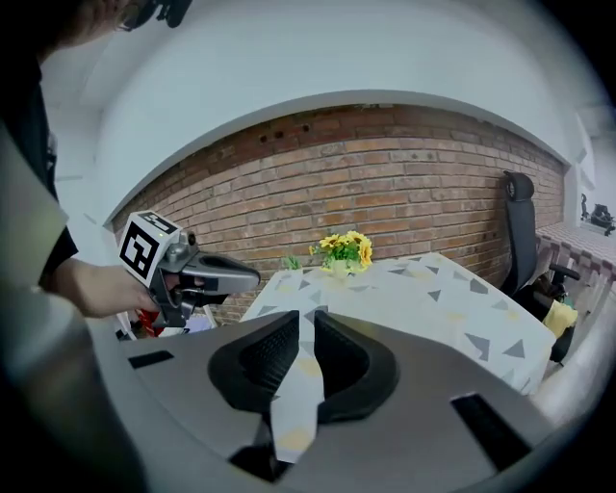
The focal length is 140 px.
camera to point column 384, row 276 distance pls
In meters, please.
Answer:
The estimated depth of point column 384, row 276 from the camera is 0.498 meters.
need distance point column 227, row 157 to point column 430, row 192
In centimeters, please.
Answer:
A straight line from point column 227, row 157 to point column 430, row 192 would be 95.7 centimeters long.
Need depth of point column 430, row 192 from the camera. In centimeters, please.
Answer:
Point column 430, row 192 is at a depth of 51.8 centimeters.
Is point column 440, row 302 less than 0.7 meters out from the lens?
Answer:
yep
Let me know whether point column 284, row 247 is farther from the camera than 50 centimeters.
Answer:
yep
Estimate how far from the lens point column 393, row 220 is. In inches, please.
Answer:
Along the camera's viewing axis, point column 393, row 220 is 22.8 inches out.
